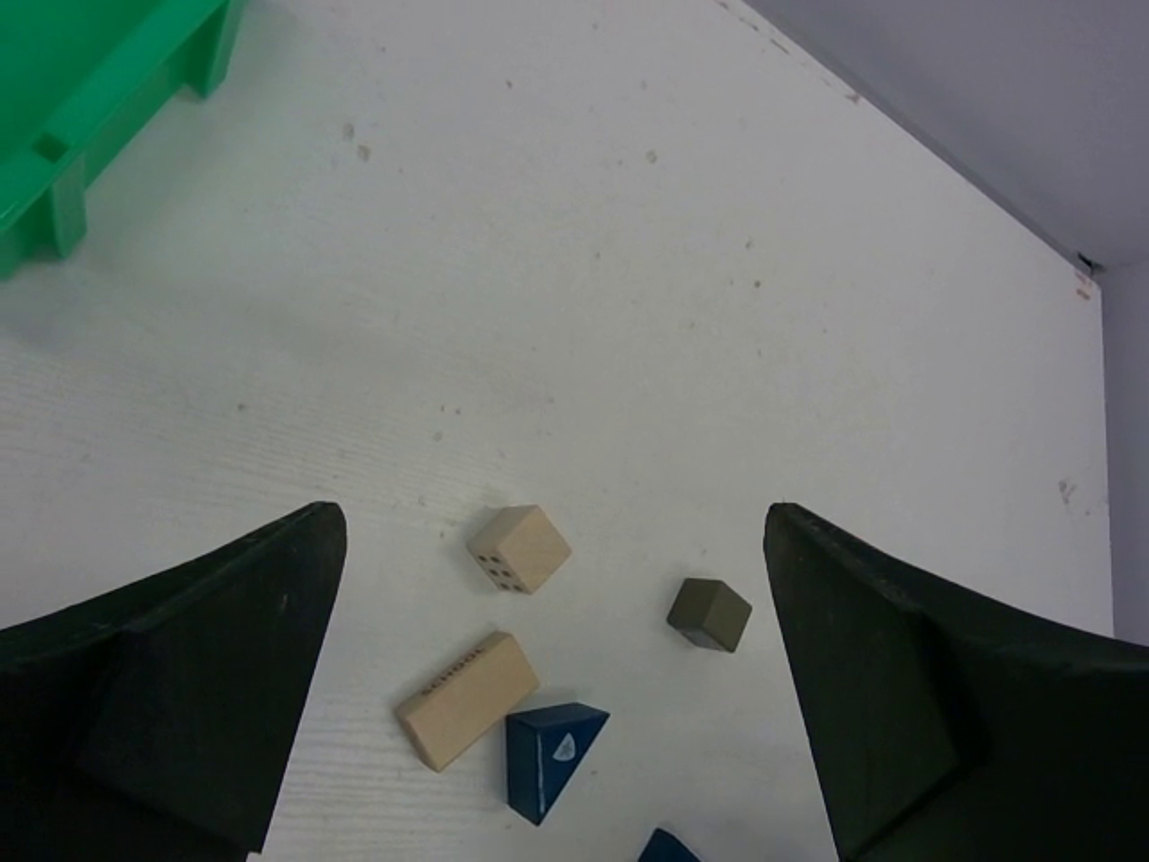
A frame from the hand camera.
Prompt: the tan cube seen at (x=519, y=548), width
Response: 3.8 cm

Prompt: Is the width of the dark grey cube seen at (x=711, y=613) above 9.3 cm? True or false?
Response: false

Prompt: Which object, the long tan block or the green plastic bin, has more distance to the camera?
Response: the long tan block

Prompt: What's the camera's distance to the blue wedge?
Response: 30.7 cm

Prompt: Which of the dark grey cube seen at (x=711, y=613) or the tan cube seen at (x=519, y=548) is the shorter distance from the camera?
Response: the tan cube

